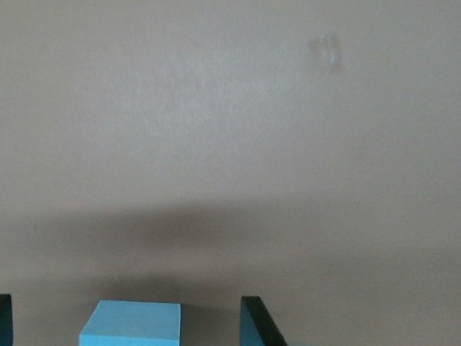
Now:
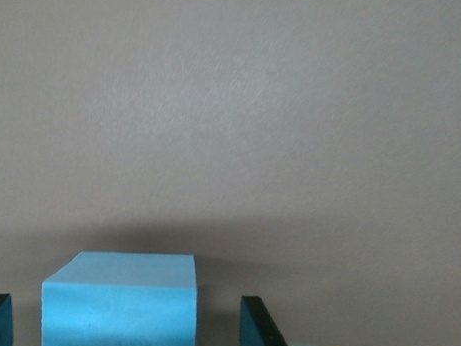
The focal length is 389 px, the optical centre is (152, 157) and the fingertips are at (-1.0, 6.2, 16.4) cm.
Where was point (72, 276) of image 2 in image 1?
[98, 328]
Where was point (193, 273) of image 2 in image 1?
[179, 322]
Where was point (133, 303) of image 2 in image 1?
out of view
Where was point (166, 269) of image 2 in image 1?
[160, 319]
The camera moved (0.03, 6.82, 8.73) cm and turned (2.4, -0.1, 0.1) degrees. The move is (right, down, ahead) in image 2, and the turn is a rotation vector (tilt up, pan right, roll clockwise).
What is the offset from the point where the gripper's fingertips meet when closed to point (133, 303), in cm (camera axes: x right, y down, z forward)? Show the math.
In image 1: out of view, so can't triangulate
Depth by eye ≈ 14.0 cm
Right of the camera = (x - centre x) · depth / focal length = (133 - 152) · 14.0 / 389 = -0.7 cm
Down from the camera = (y - centre y) · depth / focal length = (303 - 157) · 14.0 / 389 = 5.3 cm
From the fingertips = (right, down, depth) - fingertips = (-0.7, 5.3, 14.0) - (-1.0, 6.2, 16.4) = (0.3, -0.9, -2.4) cm
Between the fingers? maybe
